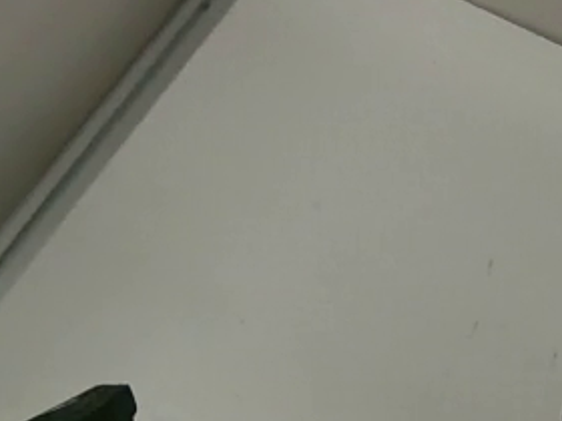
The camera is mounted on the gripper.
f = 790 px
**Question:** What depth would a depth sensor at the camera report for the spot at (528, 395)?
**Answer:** 542 millimeters.

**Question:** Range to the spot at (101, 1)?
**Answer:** 668 millimeters.

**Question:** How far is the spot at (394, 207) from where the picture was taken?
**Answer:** 625 millimeters.

